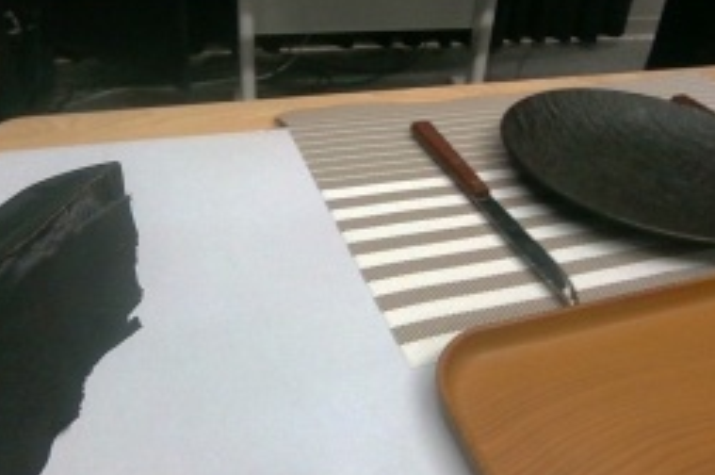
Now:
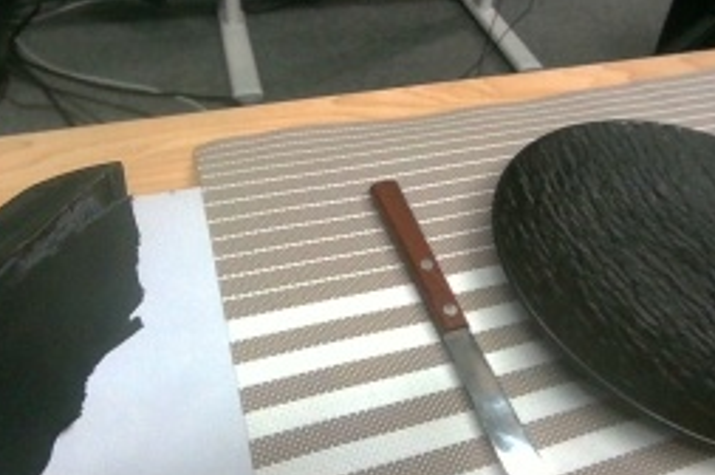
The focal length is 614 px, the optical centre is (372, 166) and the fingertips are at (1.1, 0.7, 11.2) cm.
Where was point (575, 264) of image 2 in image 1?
[564, 161]
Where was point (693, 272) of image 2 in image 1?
[647, 170]
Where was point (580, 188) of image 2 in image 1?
[562, 125]
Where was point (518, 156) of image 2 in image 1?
[515, 105]
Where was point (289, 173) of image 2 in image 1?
[348, 122]
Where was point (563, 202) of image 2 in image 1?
[550, 132]
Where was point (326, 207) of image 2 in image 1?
[378, 138]
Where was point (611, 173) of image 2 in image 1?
[584, 118]
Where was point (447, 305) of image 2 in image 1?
[474, 180]
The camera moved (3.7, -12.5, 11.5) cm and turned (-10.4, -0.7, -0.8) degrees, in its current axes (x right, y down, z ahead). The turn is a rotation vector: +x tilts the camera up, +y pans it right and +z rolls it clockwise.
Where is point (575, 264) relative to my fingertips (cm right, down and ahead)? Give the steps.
In image 1: (564, 161)
Lens distortion: small
With the camera's turn undone = (564, 161) rotated by (10.4, 0.7, 0.8) degrees = (577, 51)
Shift in y = 51 - 264 = -213 px
Pixels from centre = 51 - 166 = -115 px
Depth = (focal length * move down - pixels from centre * move ahead) / shift = (614 * (-12.5) - (-115) * 11.5) / (-213) = (-7675 - (-1322.5)) / (-213) = -6352.5 / (-213) = 29.8 cm
Right of the camera = (x - centre x) * depth / focal length = (575 - 372) * 29.8 / 614 = 9.9 cm
Down from the camera = (y - centre y) * depth / focal length = (264 - 166) * 29.8 / 614 = 4.8 cm
Offset = (right, down, depth) - fingertips = (9.9, 4.8, 29.8) - (1.1, 0.7, 11.2) = (8.8, 4.1, 18.6) cm
Between the fingers? no
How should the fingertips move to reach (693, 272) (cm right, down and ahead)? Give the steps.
In image 1: (647, 170)
Lens distortion: small
With the camera's turn undone = (647, 170) rotated by (10.4, 0.7, 0.8) degrees = (661, 61)
Shift in y = 61 - 272 = -211 px
Pixels from centre = 61 - 166 = -105 px
Depth = (focal length * move down - pixels from centre * move ahead) / shift = (614 * (-12.5) - (-105) * 11.5) / (-211) = (-7675 - (-1207.5)) / (-211) = -6467.5 / (-211) = 30.7 cm
Right of the camera: about 16.2 cm
Down from the camera: about 5.4 cm
Offset = (right, down, depth) - fingertips = (16.2, 5.4, 30.7) - (1.1, 0.7, 11.2) = (15.1, 4.7, 19.5) cm
Between the fingers? no
